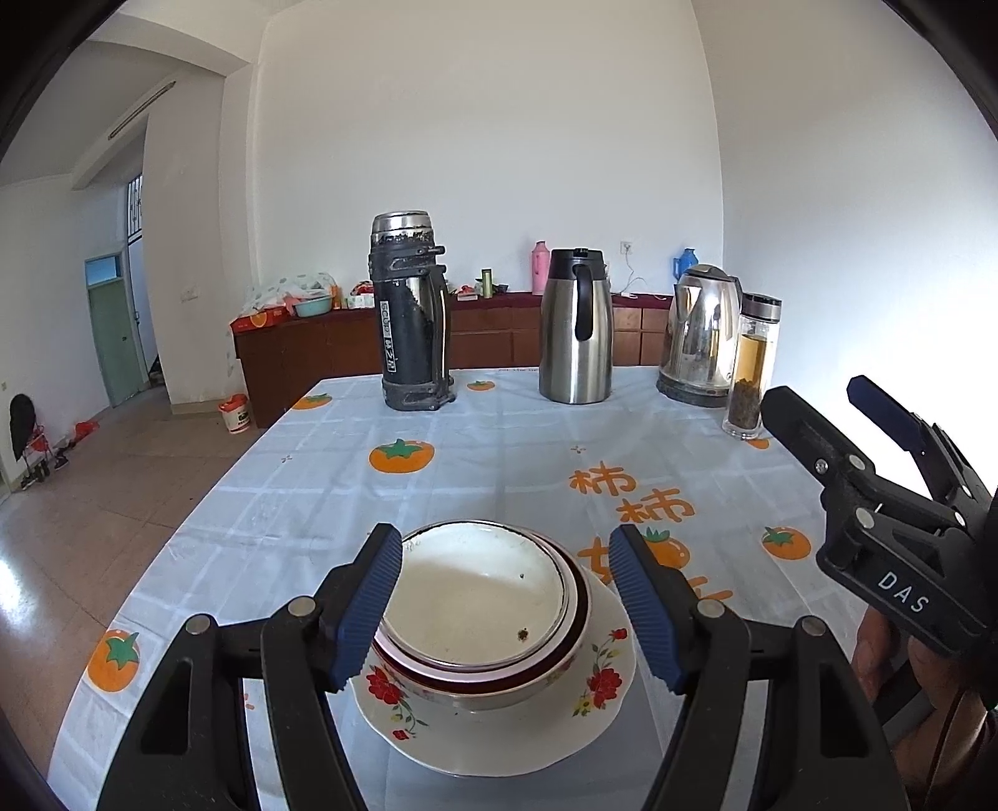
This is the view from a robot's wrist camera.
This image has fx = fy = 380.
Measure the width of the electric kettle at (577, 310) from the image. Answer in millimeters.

I'd put it at 119 millimeters.

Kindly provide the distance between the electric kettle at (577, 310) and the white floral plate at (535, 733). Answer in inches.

My estimate is 20.1 inches.

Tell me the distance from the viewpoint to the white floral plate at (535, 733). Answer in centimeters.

Approximately 15.8 centimeters.

